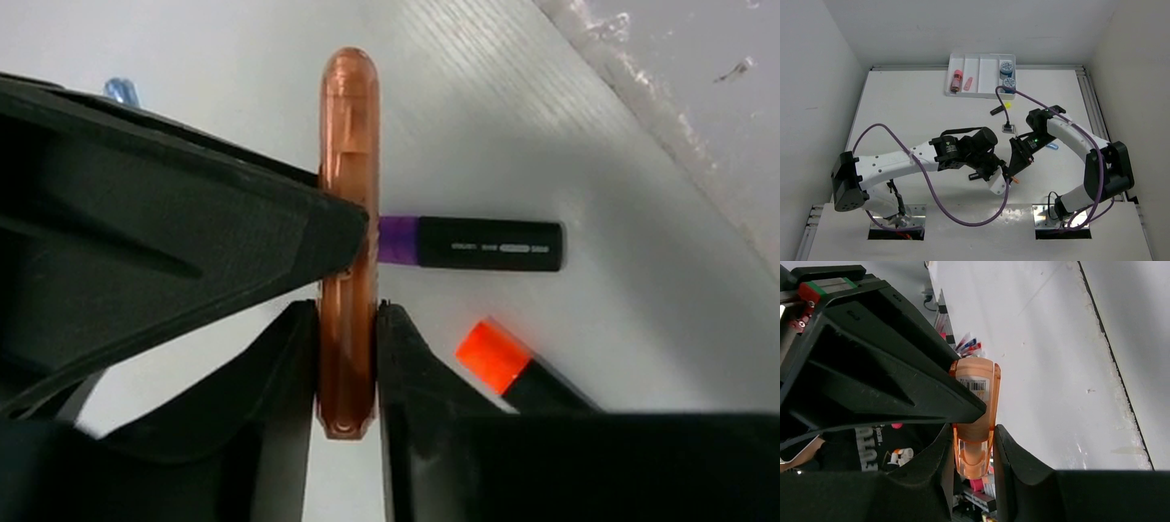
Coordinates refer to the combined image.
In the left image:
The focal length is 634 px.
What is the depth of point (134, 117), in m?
0.154
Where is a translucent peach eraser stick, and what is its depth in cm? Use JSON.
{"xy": [350, 135], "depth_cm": 13.5}
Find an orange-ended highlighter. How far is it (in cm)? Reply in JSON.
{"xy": [497, 356], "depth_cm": 31.9}
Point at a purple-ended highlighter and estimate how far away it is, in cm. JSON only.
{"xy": [487, 245], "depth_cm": 31.5}
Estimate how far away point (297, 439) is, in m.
0.130
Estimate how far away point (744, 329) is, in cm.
27.5
